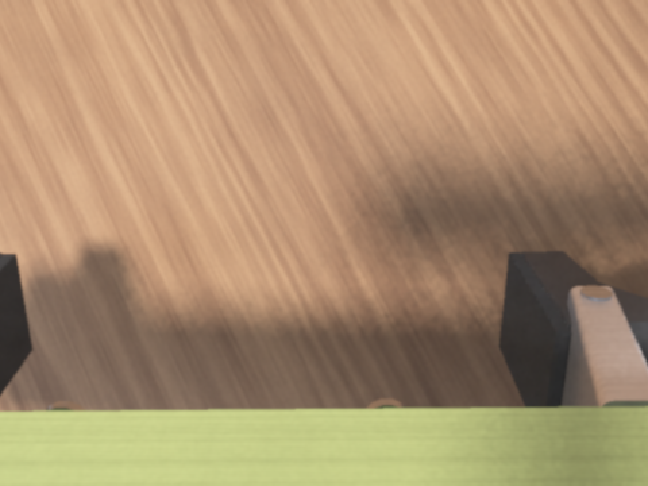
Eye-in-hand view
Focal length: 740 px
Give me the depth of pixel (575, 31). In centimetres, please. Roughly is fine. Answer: about 17 cm
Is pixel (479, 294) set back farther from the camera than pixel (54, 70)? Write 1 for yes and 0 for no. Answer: 0
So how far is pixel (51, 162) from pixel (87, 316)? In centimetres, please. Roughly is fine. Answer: about 4 cm
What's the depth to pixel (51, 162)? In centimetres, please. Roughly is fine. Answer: about 18 cm
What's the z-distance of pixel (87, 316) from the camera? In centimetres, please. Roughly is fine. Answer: about 17 cm
